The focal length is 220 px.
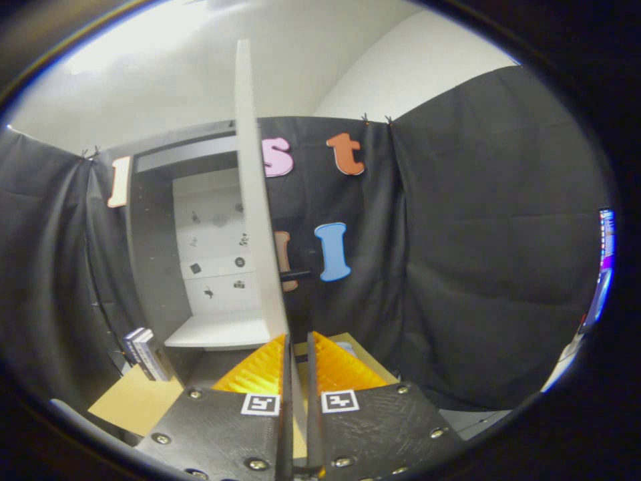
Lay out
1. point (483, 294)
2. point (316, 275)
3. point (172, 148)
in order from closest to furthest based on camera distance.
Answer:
point (172, 148)
point (483, 294)
point (316, 275)

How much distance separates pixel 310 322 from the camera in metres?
0.994

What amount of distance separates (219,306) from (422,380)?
4.036 ft

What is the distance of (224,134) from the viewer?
0.501 metres

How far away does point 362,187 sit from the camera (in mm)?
1101

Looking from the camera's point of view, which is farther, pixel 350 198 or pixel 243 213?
pixel 350 198

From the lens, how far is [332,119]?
3.479 ft

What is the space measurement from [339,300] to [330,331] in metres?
0.193

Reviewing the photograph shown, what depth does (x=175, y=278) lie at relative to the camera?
0.638m

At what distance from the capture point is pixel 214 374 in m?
0.541

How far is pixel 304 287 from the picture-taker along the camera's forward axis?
988 millimetres

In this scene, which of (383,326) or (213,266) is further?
(383,326)

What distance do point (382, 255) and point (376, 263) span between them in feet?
0.185

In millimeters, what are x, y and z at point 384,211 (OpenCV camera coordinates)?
(329, -172, 1086)

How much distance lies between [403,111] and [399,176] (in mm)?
480

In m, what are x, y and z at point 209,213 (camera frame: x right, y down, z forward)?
(-0.425, -0.125, 0.767)

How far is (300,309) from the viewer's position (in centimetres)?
98.2

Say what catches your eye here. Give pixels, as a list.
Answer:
- cabinet door [254, 200]
